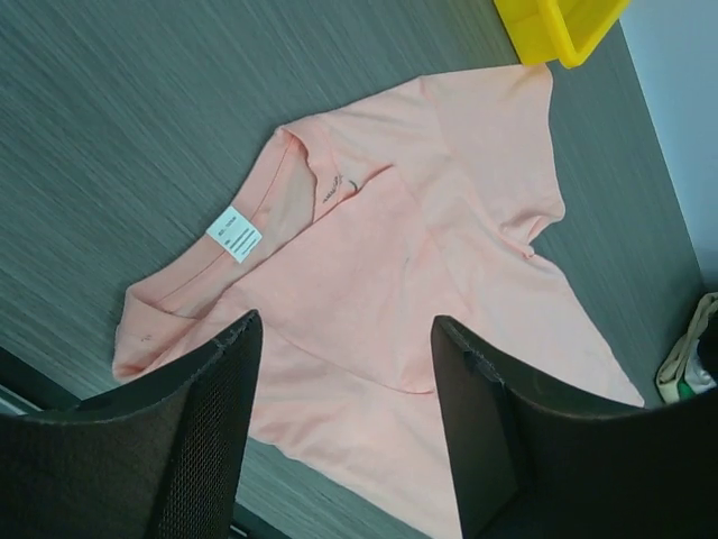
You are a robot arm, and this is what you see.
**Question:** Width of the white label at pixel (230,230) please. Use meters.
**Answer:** 0.031 meters

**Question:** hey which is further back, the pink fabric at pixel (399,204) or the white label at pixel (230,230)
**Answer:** The pink fabric

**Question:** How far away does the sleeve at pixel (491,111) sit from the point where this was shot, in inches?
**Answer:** 17.4 inches

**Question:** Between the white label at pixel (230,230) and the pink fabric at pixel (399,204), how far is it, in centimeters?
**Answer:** 15.3 centimeters

